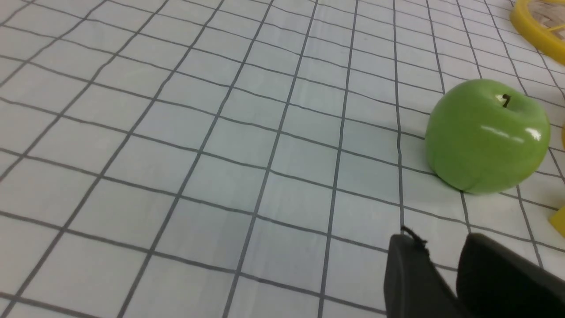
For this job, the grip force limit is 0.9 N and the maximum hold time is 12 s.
How far into the scene is the surface at (480, 32), counting from the camera? (Unit: cm) Round it.
51 cm.
How long would a straight line from the green apple at pixel (485, 135) to the surface at (306, 115) be? (Unit: cm) Round it.
13 cm.
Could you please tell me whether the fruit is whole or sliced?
It looks whole.
Is the green apple at pixel (485, 135) nearer than 40 cm to the camera or not? True or false?
True.
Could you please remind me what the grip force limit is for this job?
The grip force limit is 0.9 N.
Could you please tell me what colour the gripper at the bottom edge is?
Black or dark grey
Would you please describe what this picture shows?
A green apple sits on a white surface with a dark grid of lines, with parts of yellow objects at the right edge and a dark gripper at the bottom right.
